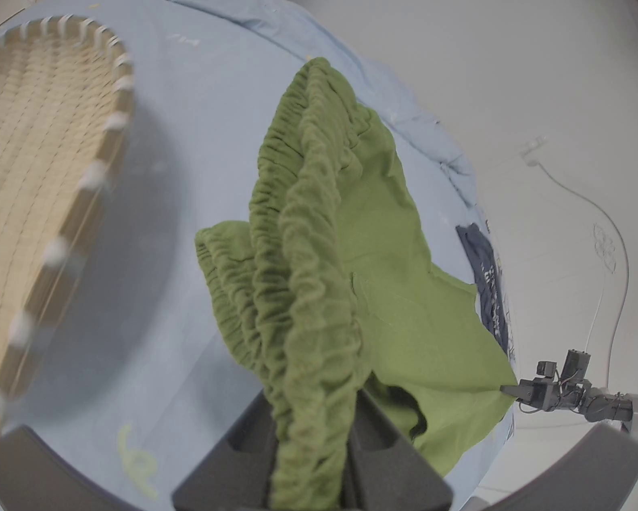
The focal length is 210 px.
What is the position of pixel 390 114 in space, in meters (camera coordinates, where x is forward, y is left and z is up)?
(0.470, -0.188, 0.368)

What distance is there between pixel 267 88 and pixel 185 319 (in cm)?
29.9

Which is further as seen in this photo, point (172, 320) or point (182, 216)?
point (182, 216)

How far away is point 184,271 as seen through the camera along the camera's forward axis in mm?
117

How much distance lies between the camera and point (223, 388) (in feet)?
0.351

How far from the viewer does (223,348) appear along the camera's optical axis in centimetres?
11.6

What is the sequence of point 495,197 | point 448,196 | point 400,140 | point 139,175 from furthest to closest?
point 495,197, point 448,196, point 400,140, point 139,175

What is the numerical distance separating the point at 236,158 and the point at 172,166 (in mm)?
58

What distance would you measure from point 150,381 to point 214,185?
14.3 centimetres

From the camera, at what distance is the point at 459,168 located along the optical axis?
2.329ft

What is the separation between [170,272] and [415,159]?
60.3 centimetres

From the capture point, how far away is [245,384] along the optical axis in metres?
0.116

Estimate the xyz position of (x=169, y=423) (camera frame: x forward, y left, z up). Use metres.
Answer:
(0.080, 0.086, -0.096)

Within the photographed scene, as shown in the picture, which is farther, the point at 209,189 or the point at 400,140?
the point at 400,140

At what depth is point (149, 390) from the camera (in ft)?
0.268

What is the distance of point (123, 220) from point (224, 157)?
0.321 feet

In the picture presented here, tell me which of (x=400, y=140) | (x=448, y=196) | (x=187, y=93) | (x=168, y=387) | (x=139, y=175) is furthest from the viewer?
(x=448, y=196)

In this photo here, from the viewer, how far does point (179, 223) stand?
124 millimetres

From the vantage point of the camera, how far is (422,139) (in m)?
0.550

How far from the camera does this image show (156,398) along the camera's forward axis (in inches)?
3.22

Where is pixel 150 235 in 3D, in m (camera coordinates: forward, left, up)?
(0.110, 0.108, 0.014)

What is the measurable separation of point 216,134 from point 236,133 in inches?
0.84

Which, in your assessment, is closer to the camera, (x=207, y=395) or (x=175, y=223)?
(x=207, y=395)
